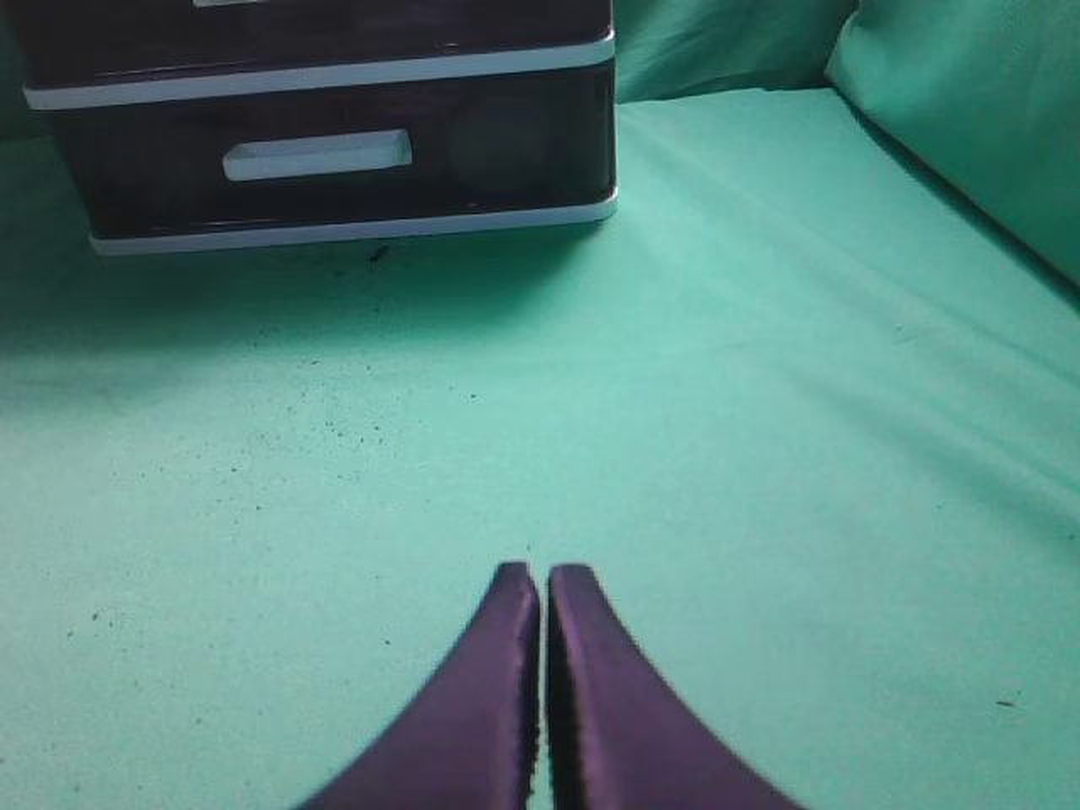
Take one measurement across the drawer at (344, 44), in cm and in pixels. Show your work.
Physical size ≈ 29.5 cm
Edges: (21, 44), (571, 44)
Apparent size = 571 - 21 = 550 px
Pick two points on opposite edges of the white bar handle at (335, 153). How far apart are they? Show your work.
Physical size ≈ 10.4 cm
Edges: (223, 164), (411, 147)
Apparent size = sqrt((411 - 223)^2 + (164 - 147)^2) = 189 px
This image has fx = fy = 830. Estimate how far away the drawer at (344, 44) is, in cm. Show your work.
Distance = focal length * physical size / apparent size = 830 * 29.5 / 550 = 44.5 cm
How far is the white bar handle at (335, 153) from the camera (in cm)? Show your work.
Distance = focal length * physical size / apparent size = 830 * 10.4 / 189 = 45.7 cm
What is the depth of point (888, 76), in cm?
55.4
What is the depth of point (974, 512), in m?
0.29
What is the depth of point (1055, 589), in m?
0.27
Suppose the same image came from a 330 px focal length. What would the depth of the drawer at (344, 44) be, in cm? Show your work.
Distance = focal length * physical size / apparent size = 330 * 29.5 / 550 = 17.7 cm
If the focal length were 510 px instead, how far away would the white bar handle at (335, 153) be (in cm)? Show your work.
Distance = focal length * physical size / apparent size = 510 * 10.4 / 189 = 28.1 cm
